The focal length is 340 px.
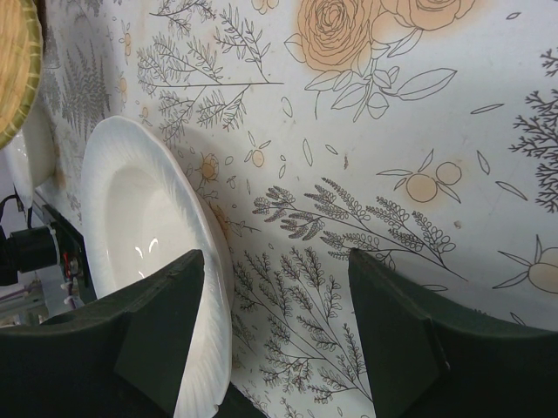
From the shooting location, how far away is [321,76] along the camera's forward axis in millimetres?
148

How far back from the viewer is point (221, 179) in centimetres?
21.2

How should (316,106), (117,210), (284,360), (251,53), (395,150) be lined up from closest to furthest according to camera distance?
(395,150) < (316,106) < (251,53) < (284,360) < (117,210)

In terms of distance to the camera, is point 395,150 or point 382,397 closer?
point 382,397

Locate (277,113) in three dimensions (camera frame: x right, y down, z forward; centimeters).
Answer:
(-0.1, -4.9, 16.9)

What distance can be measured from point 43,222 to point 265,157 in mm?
584

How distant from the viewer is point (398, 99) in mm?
126

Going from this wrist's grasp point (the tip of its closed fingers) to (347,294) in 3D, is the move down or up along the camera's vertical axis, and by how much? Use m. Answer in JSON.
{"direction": "down", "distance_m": 0.019}

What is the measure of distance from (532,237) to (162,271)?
11.8 cm

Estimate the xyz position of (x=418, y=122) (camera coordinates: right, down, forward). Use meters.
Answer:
(0.050, -0.033, 0.122)

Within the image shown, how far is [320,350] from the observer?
17.9 cm

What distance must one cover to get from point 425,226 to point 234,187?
0.11 meters

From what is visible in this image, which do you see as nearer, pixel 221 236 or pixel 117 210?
pixel 221 236

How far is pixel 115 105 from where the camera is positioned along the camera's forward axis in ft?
0.99

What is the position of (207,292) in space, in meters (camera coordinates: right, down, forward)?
(-0.036, 0.040, 0.174)

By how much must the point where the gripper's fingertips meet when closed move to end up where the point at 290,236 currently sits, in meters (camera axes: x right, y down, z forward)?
(0.007, -0.007, 0.029)

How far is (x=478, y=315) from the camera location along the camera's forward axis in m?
0.08

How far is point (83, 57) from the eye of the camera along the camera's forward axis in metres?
0.33

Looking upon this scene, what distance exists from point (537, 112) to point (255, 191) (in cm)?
12.9

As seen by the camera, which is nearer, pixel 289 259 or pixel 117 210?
pixel 289 259

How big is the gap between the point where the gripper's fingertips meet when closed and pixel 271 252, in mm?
42

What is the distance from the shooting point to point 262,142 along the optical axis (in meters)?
0.18

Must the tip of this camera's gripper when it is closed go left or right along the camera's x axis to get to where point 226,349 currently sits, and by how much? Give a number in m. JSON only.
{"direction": "left", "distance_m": 0.024}

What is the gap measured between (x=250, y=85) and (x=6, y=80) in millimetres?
220

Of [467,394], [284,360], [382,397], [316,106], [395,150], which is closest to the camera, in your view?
[467,394]

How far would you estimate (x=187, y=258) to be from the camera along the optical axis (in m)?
0.13

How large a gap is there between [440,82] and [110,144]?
20.1 centimetres
